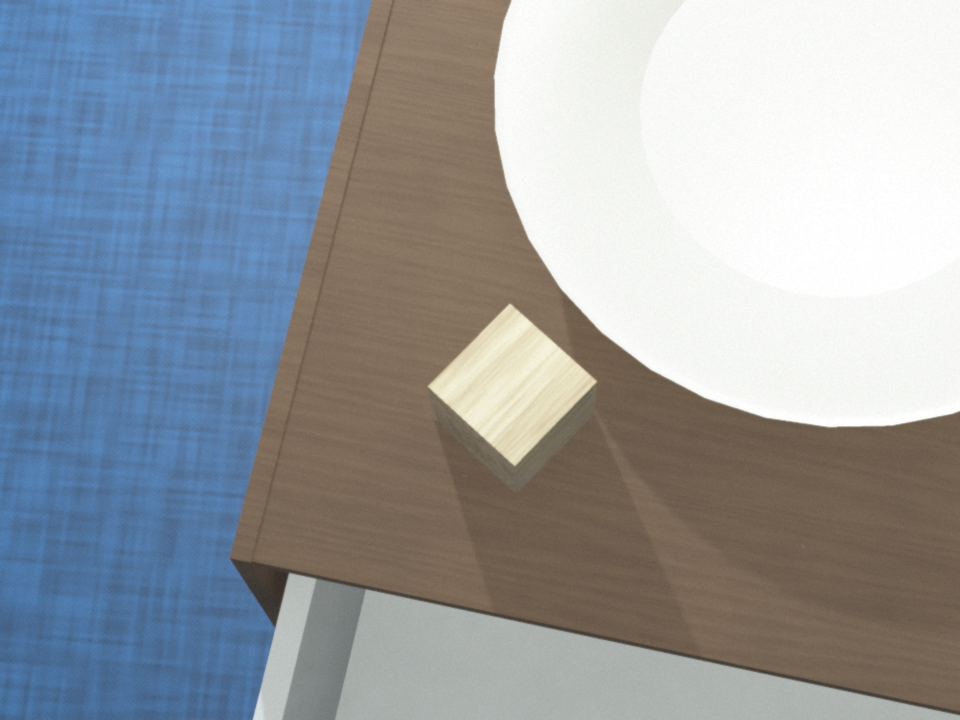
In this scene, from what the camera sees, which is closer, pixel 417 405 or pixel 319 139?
pixel 417 405

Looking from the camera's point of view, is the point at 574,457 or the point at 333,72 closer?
the point at 574,457

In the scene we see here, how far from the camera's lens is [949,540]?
0.603 m

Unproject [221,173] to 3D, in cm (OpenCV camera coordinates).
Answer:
(-11.4, -8.3, 99.5)

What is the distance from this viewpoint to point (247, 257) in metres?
0.983

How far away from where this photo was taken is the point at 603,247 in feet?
2.021

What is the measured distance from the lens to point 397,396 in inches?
24.39

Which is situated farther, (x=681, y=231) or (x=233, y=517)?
(x=233, y=517)

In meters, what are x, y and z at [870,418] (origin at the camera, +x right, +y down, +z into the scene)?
(0.103, 0.015, 0.595)

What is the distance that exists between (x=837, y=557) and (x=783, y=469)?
0.028 metres

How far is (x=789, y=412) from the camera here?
59.6 cm

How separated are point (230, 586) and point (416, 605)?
0.644 feet

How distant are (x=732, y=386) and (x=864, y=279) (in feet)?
0.175

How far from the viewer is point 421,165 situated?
2.097ft

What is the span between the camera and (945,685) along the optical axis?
592mm

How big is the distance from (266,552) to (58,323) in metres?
0.396

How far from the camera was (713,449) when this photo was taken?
613 mm
